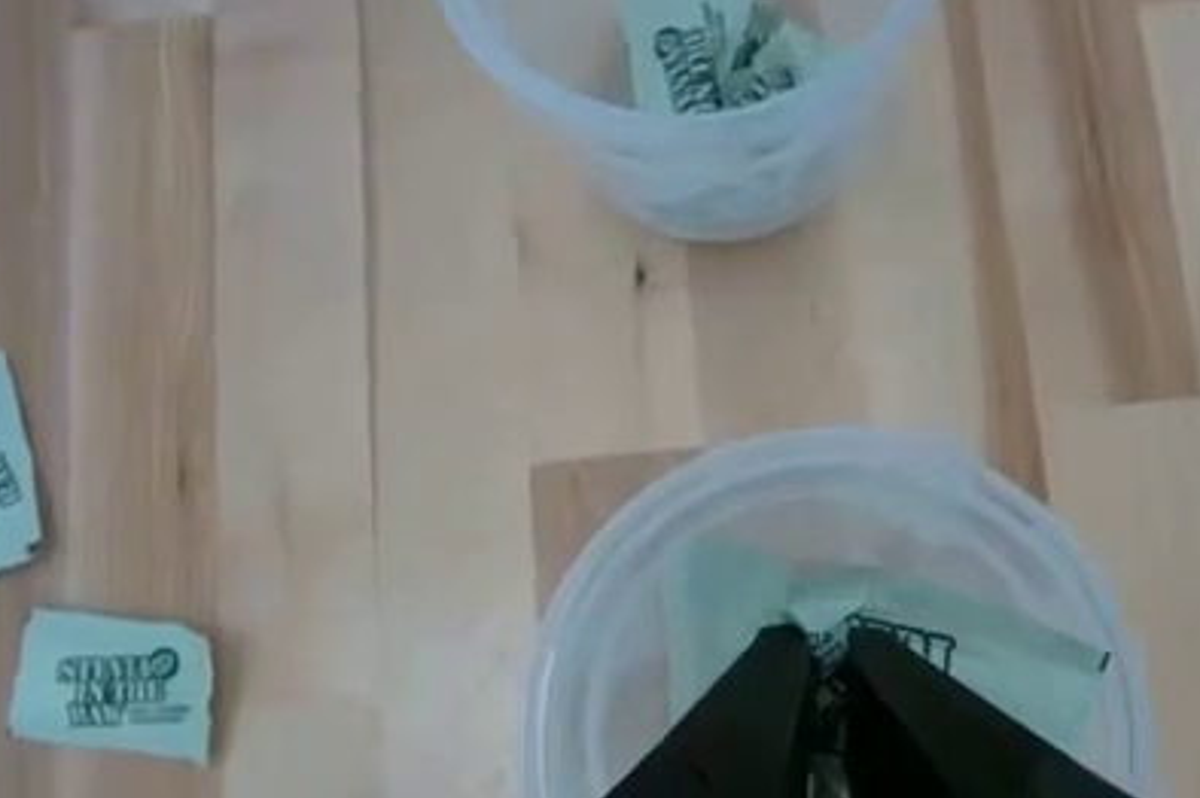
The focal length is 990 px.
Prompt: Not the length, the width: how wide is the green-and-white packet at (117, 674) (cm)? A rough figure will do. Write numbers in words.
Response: Three centimetres

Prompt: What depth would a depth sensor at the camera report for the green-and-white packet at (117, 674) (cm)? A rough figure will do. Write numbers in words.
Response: Twenty-six centimetres

